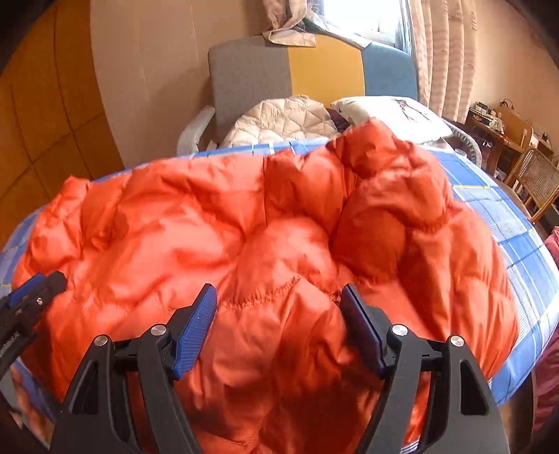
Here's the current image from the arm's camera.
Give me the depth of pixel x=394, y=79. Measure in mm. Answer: 812 millimetres
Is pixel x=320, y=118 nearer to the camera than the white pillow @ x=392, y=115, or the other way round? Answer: the white pillow @ x=392, y=115
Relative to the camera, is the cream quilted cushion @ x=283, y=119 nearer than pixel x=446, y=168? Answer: no
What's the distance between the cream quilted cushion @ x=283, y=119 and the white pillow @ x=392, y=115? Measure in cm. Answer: 42.2 centimetres
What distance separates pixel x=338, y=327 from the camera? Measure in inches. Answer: 3.4 inches
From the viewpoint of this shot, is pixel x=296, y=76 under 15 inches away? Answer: no
